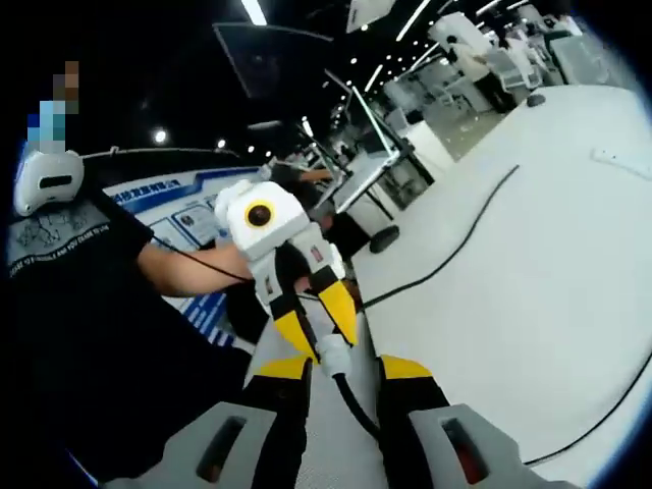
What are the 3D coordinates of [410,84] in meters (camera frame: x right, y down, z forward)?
(1.740, -3.974, 3.682)

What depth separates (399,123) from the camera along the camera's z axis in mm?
2085

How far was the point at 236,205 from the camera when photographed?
0.562ft

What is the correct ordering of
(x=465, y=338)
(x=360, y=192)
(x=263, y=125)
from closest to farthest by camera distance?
(x=465, y=338)
(x=360, y=192)
(x=263, y=125)

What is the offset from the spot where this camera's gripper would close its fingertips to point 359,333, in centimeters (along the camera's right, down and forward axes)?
(4.2, 9.9, 28.2)

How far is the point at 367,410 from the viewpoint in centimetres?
25.2

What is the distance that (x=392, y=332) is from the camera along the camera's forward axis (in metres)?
0.334

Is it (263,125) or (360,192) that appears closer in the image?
(360,192)

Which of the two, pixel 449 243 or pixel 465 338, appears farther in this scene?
pixel 449 243

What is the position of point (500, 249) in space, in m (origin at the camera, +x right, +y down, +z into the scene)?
(0.258, -0.006, 0.266)

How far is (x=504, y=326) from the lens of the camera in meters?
0.188

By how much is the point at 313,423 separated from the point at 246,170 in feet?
12.916

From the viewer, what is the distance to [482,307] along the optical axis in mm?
235

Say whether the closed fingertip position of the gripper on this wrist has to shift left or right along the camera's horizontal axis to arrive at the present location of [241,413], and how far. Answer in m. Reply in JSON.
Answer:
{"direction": "left", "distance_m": 0.035}

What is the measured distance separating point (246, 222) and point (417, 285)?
12.33 inches

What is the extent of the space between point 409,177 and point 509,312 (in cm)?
264.9

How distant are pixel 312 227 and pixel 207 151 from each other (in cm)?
332.9

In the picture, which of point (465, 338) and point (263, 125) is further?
point (263, 125)

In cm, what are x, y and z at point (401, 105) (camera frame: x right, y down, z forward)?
(155.5, -348.6, 404.5)

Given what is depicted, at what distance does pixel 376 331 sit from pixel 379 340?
2.5 centimetres

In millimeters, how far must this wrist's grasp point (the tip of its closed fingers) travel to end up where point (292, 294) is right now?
80

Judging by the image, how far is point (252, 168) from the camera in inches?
143.52

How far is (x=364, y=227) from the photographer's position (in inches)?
77.40

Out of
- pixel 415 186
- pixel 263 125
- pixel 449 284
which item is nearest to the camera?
pixel 449 284

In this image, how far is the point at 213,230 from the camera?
1.919 m

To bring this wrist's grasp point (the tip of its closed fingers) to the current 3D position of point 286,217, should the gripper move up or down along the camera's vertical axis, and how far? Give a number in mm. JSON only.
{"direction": "up", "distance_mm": 93}

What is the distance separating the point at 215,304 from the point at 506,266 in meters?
1.854
